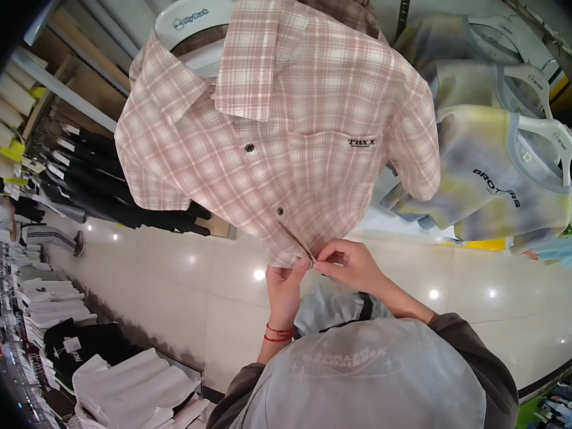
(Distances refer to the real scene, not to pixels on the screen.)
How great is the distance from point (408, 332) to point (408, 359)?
0.045m

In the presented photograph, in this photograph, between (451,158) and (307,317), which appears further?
(307,317)

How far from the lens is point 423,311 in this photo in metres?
0.283

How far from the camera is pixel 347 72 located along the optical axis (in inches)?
6.07

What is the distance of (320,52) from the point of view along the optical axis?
0.141 m

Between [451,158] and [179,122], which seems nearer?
[179,122]

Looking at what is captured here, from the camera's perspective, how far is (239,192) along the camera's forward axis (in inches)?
10.80

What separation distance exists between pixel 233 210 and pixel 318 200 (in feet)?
0.499

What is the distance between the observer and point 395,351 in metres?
0.199

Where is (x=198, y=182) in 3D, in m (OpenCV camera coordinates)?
(-0.101, -0.038, 0.238)

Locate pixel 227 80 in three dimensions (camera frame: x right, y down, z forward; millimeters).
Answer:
(-45, -100, 138)

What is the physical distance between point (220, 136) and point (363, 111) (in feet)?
0.509

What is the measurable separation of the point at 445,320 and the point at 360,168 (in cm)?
28.3

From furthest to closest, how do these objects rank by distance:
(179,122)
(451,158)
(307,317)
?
1. (307,317)
2. (451,158)
3. (179,122)

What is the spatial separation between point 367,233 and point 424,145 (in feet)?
3.099

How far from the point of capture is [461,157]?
0.902ft

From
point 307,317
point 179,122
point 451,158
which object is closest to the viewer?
point 179,122

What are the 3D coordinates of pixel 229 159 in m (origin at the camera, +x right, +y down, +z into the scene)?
(-0.069, -0.067, 0.256)

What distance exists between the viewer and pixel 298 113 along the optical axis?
20.6cm

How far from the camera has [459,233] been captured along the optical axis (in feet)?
1.741

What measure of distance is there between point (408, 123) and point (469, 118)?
128 mm

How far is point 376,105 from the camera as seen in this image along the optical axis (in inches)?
7.02
